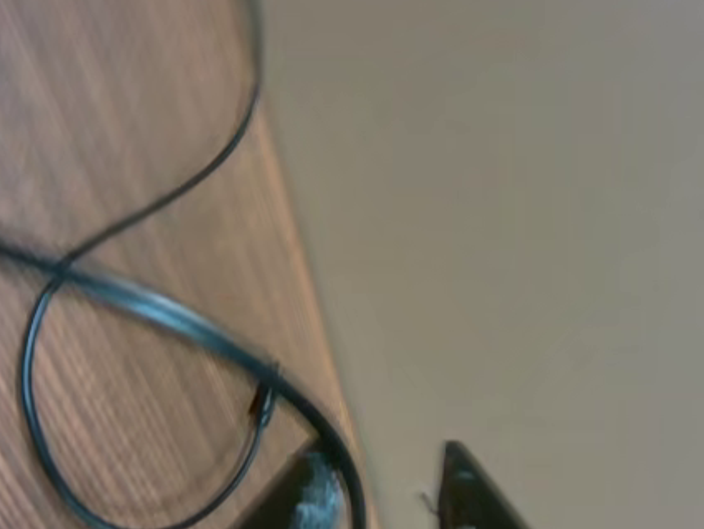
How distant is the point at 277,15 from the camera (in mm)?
293

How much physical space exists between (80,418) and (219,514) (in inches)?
3.56

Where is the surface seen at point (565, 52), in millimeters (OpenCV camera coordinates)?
(95, -94, 232)

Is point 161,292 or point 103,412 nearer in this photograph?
point 103,412

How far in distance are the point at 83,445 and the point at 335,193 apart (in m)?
0.178

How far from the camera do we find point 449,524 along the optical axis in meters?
0.076

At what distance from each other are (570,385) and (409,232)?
122 millimetres

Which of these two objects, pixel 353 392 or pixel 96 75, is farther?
pixel 353 392

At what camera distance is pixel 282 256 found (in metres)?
0.322

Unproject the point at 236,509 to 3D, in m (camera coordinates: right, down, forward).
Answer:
(-0.058, 0.124, 0.273)

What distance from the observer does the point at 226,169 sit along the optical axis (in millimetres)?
289

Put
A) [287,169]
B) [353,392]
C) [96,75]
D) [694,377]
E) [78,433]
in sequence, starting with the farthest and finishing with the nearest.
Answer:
[353,392] → [287,169] → [694,377] → [96,75] → [78,433]

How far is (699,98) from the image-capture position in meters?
0.213

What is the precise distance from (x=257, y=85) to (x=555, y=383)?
238 millimetres

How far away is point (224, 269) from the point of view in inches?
11.08

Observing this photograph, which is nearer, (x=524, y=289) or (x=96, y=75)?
(x=96, y=75)

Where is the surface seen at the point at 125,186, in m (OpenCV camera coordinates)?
(-0.096, -0.033, 0.238)

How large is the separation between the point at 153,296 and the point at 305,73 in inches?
5.63

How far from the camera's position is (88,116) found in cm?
22.6

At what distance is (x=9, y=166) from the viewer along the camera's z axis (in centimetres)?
19.9

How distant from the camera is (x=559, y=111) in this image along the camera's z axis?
0.241 m

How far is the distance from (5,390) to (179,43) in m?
0.174

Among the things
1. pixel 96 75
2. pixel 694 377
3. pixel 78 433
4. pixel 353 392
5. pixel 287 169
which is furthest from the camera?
pixel 353 392
